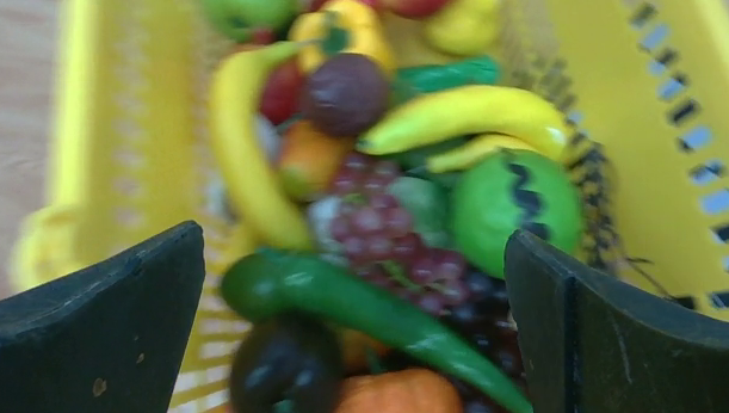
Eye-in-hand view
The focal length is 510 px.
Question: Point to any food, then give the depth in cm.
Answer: [399, 129], 32.8 centimeters

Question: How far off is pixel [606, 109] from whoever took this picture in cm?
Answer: 32.6 centimeters or so.

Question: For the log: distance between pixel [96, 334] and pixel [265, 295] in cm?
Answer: Just about 20.8 centimeters.

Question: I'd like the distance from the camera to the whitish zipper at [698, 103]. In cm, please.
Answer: I can't find the whitish zipper in this picture.

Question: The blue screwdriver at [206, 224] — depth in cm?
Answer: I can't tell, because I don't see any blue screwdriver.

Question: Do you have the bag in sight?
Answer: Nope.

